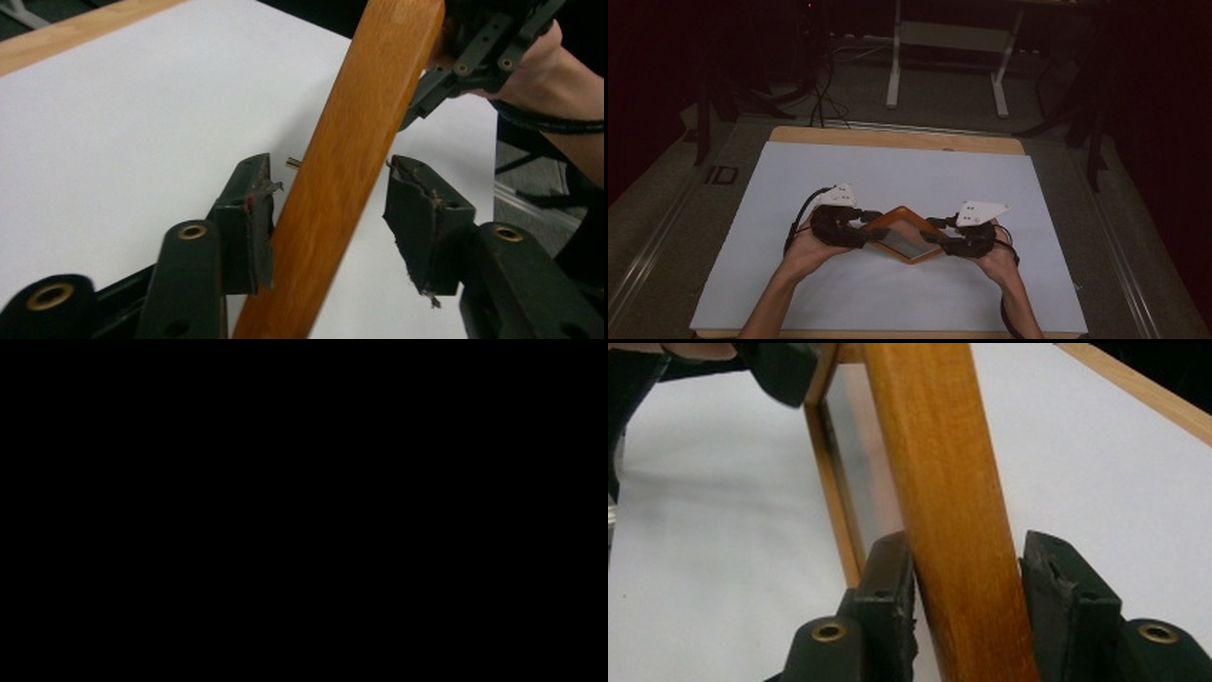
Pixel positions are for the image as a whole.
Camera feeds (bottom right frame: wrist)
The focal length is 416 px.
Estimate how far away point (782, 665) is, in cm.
22.4
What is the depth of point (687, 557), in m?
0.277
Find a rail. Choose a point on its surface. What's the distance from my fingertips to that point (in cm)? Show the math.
Where the fingertips would meet: pixel (960, 572), depth ≈ 11.2 cm
Rail: pixel (953, 528), depth ≈ 8.5 cm
Ahead = object depth − fingertip depth = 8.5 − 11.2 = -2.7 cm
Right of the fingertips ≈ -0.3 cm
Down from the fingertips ≈ -1.1 cm
Distance = √(ahead² + right² + down²) = √((-2.7)² + (-0.3)² + (-1.1)²) = 2.9 cm
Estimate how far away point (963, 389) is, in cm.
8.5
